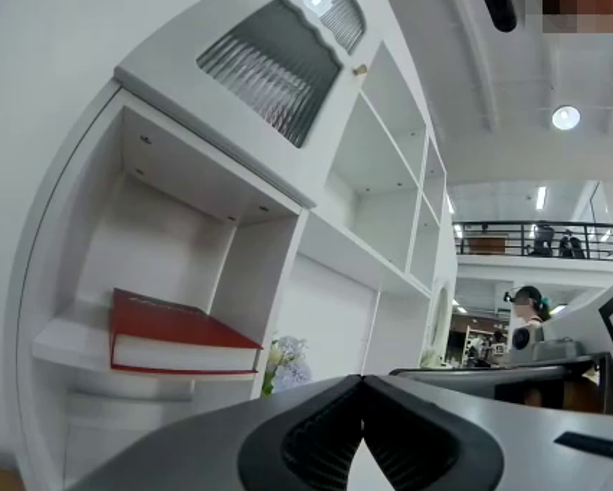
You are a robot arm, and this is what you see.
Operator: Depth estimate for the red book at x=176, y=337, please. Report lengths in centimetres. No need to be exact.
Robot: 22 centimetres
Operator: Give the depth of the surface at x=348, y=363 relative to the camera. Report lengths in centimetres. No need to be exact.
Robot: 76 centimetres
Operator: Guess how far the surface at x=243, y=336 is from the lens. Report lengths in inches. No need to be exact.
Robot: 12 inches
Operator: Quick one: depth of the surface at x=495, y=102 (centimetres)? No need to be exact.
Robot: 299 centimetres
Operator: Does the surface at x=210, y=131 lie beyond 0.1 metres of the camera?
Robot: yes
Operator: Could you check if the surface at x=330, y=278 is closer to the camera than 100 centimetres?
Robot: yes
